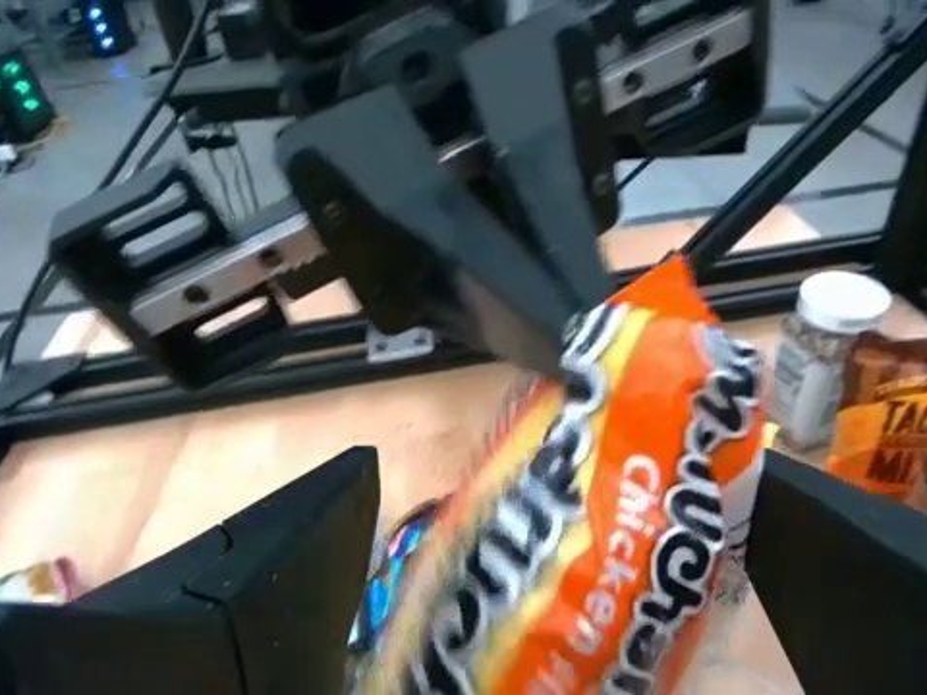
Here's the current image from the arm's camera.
fingertip-to-packet located at (926, 383) lateral offset: 202 mm to the right.
the packet located at (926, 383) along-axis offset from the jaw tips: 181 mm.
measured fingertip distance to the crinkled chip bag located at (555, 601): 39 mm.
